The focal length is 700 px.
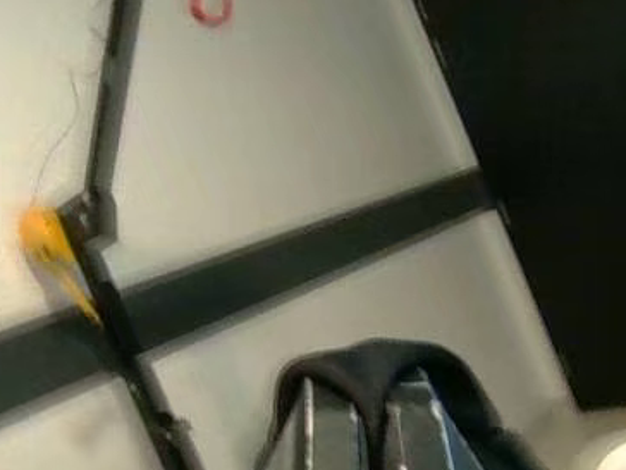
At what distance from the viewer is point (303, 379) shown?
0.10m

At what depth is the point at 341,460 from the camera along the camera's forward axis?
0.255 feet

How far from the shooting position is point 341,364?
97mm

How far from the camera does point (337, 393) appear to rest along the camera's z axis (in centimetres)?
9.2

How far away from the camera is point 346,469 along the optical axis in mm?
77

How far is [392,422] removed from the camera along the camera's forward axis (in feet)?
0.27
